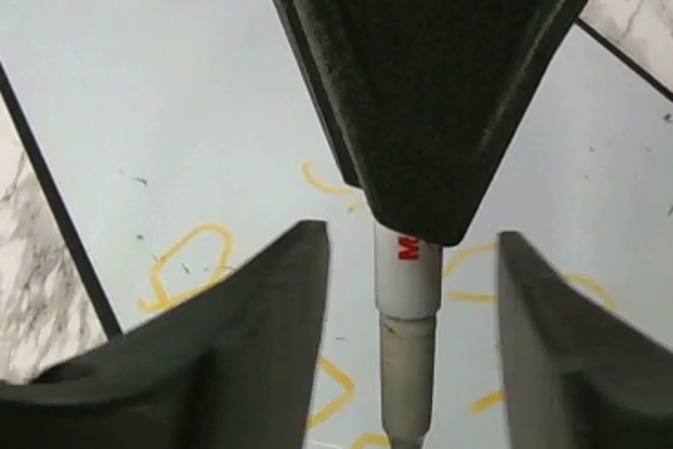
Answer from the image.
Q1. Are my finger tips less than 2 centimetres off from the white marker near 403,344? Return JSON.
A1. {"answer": false}

